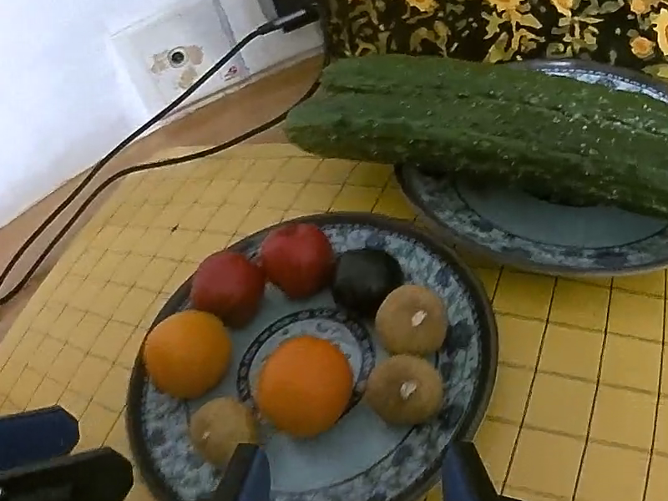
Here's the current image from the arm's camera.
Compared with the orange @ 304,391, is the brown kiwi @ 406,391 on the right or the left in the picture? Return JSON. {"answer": "right"}
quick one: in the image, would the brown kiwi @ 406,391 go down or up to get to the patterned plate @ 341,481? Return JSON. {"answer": "down"}
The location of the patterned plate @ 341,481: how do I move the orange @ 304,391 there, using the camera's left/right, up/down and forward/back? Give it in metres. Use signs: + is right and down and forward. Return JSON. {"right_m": 0.012, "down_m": 0.031, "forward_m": 0.003}
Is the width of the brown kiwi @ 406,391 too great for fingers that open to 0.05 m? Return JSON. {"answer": false}
